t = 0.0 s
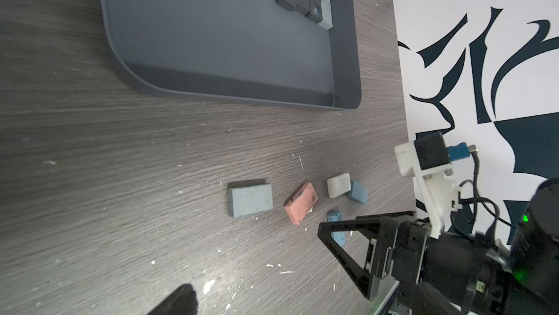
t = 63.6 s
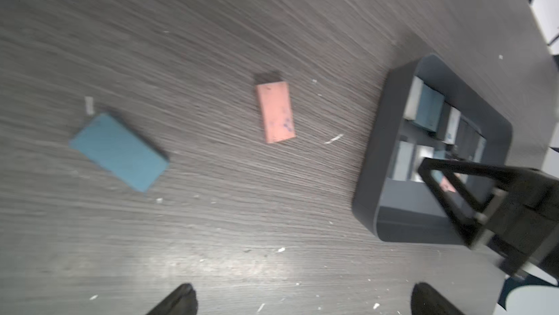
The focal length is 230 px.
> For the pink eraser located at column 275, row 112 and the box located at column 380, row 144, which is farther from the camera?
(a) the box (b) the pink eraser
a
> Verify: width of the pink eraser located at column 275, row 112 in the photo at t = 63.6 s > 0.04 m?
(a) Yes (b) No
b
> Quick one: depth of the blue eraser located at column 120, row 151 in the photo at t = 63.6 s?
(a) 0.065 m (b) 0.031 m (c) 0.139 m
c
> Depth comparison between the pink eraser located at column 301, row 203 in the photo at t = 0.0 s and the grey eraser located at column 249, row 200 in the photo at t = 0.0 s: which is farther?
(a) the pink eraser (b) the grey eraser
a
